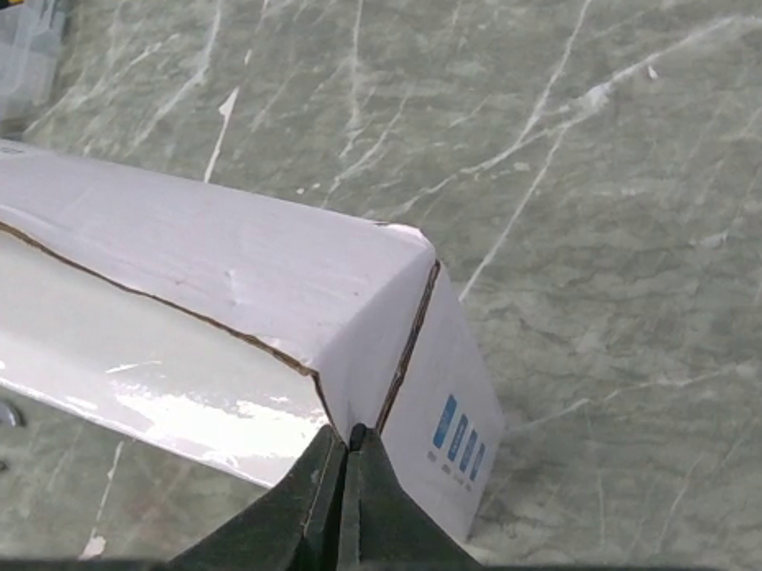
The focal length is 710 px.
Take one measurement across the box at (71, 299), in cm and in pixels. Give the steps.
Actual size: about 6.8 cm
Opposite edges: (44, 400), (108, 164)
Apparent size = sqrt((108 - 44)^2 + (400 - 164)^2) = 245 px
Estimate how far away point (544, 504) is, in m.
0.337
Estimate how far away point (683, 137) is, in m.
0.364
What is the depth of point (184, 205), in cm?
18.5
